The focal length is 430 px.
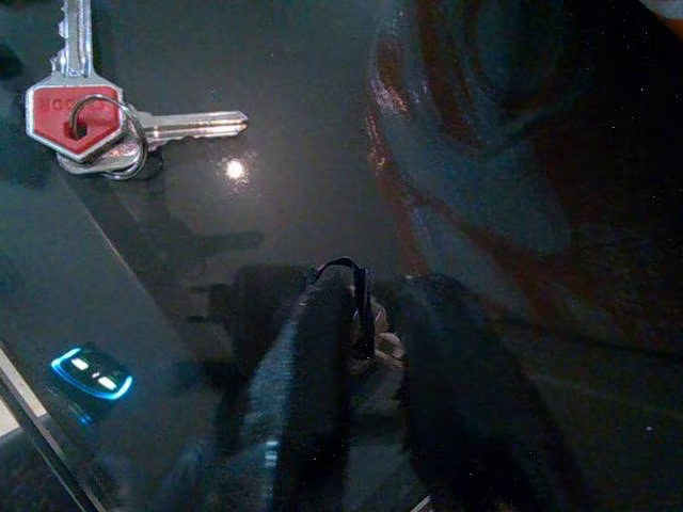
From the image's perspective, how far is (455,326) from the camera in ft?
0.232

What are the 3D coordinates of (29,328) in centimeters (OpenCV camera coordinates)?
(-7.6, 1.9, 10.5)

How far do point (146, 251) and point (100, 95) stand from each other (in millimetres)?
41

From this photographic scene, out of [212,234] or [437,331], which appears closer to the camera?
[437,331]

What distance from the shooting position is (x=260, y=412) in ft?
0.200

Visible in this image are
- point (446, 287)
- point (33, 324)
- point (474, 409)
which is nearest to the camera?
point (474, 409)

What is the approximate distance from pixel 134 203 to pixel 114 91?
3.0 cm

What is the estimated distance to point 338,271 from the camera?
0.368 feet

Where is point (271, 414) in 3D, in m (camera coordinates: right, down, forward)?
(-0.009, 0.023, 0.060)

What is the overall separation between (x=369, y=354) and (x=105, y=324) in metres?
0.068

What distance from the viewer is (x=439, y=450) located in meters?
0.062

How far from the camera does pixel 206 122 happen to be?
120 millimetres

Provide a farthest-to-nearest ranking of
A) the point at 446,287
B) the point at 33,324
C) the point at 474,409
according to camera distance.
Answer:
the point at 33,324 → the point at 446,287 → the point at 474,409

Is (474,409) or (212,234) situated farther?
(212,234)

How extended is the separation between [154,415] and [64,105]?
81 millimetres

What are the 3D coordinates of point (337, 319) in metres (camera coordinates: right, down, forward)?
(0.000, 0.013, 0.079)

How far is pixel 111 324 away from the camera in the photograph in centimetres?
11.0

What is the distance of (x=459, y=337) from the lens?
0.069m

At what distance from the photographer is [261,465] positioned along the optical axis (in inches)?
2.18

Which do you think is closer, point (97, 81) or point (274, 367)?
point (274, 367)

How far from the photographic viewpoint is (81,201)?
0.115 m

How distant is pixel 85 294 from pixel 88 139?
0.040m
